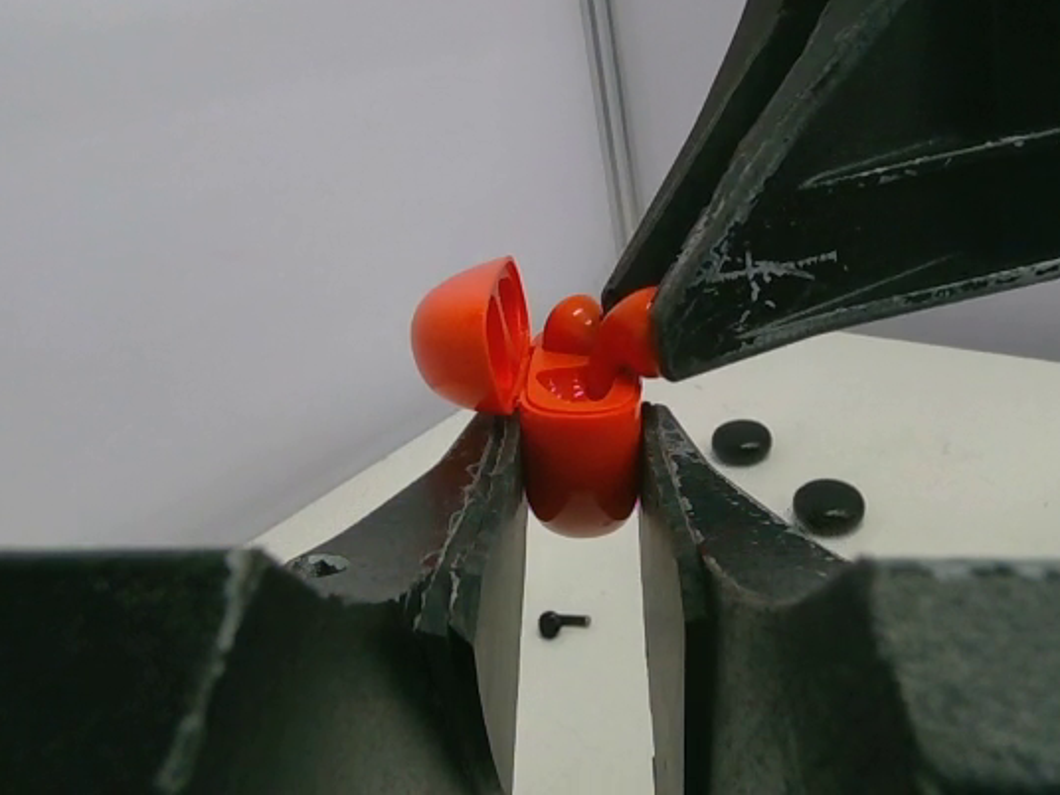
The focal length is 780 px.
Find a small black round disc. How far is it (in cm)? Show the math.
Location: (827, 503)
Edge pixels: (794, 507), (865, 507)
Size in pixels = 865 - 794 = 71 px
Physical size ~ 4.8 cm
Depth = focal length * physical size / size in pixels = 780 * 4.8 / 71 = 52.7 cm
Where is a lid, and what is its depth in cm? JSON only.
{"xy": [471, 325], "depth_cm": 12.4}
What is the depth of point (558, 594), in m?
0.525
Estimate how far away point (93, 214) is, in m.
0.545
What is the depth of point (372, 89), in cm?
70.3
